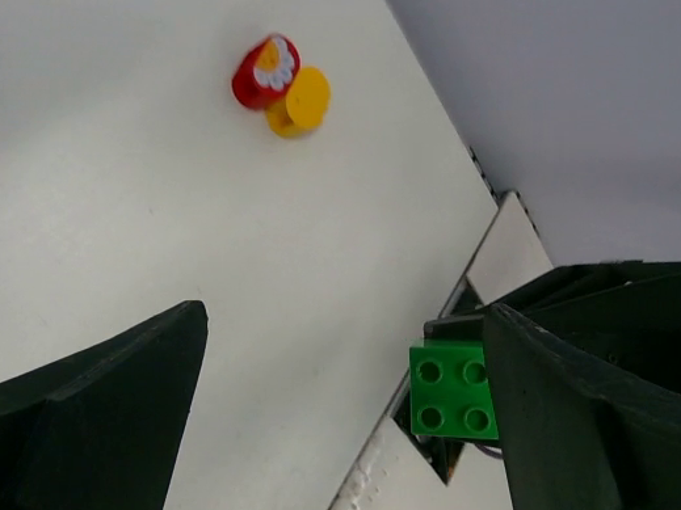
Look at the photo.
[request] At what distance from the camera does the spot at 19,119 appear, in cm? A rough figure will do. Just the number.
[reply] 32
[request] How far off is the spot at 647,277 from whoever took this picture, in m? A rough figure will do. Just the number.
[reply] 0.18
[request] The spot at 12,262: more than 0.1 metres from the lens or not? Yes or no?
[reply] Yes.
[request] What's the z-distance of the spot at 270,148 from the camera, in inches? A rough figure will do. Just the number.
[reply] 18
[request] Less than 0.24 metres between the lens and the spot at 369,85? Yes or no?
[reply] No.
